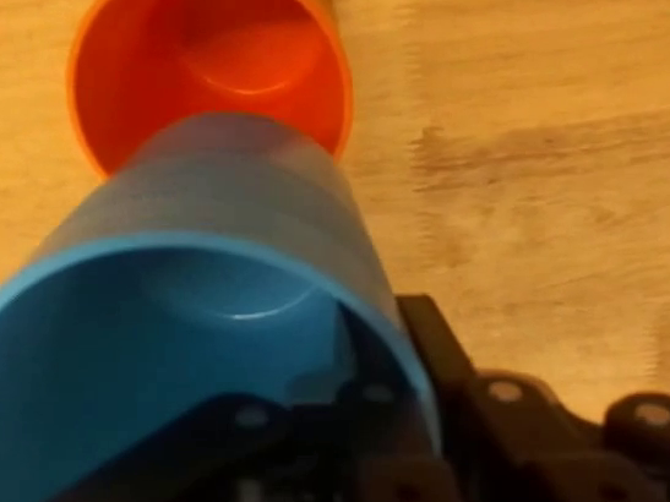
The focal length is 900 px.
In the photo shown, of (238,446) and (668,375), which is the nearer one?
(238,446)

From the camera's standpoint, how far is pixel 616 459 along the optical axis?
4.26 inches

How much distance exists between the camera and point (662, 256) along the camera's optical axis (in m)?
0.346

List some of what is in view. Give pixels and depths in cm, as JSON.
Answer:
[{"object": "blue cup", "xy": [113, 340], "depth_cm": 19.7}]

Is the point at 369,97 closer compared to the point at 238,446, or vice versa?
the point at 238,446

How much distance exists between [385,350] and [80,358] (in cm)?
7.7

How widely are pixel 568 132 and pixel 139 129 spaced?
15.1 centimetres

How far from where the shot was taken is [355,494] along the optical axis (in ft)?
0.322

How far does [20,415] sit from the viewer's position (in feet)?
0.522

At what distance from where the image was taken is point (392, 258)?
1.163 feet

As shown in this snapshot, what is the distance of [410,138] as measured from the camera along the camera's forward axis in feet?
1.082

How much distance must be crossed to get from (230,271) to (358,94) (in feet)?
0.406

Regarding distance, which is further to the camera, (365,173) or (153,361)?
(365,173)

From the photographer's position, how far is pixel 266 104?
31.4 centimetres

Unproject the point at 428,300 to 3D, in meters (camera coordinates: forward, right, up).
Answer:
(0.168, 0.017, -0.009)

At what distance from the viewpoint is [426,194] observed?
34.0 cm

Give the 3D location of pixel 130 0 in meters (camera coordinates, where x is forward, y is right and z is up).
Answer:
(0.249, -0.058, 0.071)

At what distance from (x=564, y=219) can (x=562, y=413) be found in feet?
0.728
